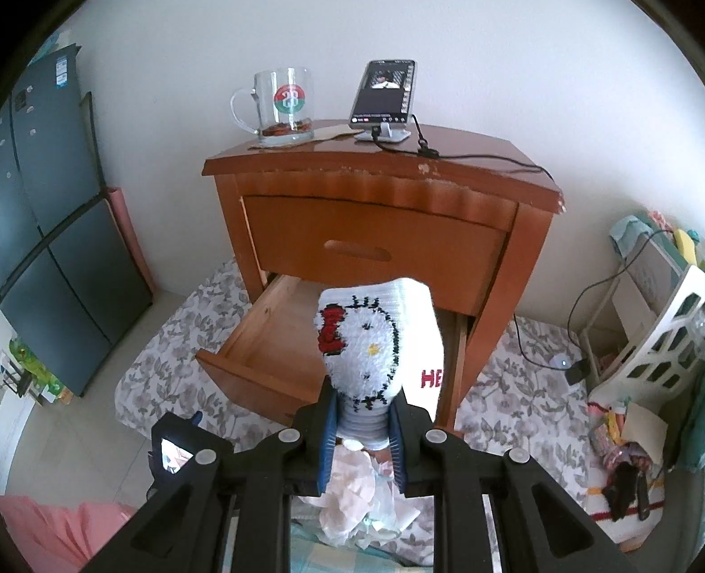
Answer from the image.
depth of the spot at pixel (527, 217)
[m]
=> 0.262m
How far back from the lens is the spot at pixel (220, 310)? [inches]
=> 31.8in
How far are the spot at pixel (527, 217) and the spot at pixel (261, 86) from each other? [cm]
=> 38.1cm
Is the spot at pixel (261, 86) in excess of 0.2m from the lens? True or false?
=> true
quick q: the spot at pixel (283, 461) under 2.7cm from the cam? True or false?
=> false
